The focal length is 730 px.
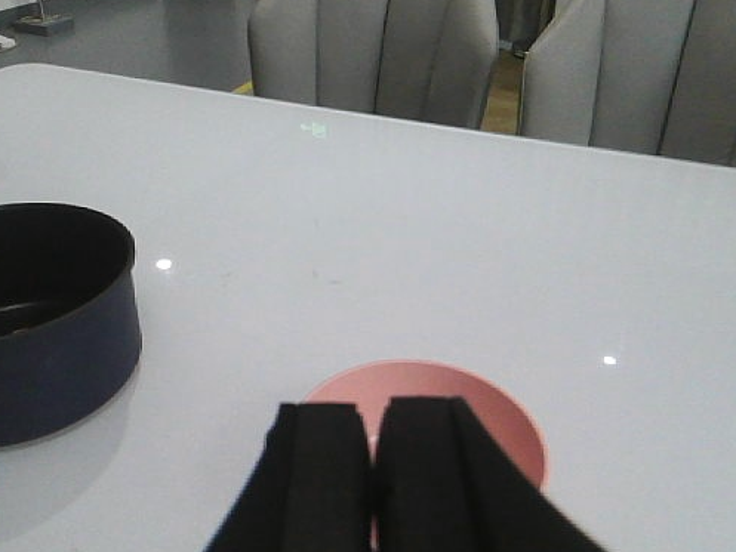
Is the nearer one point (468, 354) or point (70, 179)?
point (468, 354)

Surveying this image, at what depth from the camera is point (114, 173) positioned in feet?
2.525

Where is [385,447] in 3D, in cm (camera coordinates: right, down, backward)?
(0.2, 2.3, -9.7)

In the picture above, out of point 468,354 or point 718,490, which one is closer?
point 718,490

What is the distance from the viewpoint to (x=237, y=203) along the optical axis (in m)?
0.721

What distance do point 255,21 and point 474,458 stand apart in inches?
53.12

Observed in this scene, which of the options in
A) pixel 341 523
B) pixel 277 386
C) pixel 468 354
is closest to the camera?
pixel 341 523

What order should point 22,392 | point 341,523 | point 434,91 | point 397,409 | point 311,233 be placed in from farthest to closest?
1. point 434,91
2. point 311,233
3. point 22,392
4. point 397,409
5. point 341,523

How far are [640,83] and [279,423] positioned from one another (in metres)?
1.218

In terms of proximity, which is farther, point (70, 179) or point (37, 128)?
point (37, 128)

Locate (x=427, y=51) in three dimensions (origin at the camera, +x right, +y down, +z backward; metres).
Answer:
(0.107, -0.407, -1.311)

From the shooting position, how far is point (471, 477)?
0.090 meters

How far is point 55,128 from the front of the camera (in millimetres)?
874

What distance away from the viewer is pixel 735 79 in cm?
112.0

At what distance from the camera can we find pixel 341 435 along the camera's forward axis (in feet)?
0.323

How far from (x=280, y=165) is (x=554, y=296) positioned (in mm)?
353

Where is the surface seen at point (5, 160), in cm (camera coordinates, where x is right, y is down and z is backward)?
(-39.6, -12.6, -79.1)

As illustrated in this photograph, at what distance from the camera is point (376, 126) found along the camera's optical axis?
91.4 cm

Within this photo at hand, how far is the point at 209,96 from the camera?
98.8cm

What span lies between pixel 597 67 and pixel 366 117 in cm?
46.5

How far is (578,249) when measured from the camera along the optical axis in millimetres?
663

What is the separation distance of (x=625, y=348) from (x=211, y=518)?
0.318m

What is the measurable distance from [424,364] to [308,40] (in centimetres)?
107.3
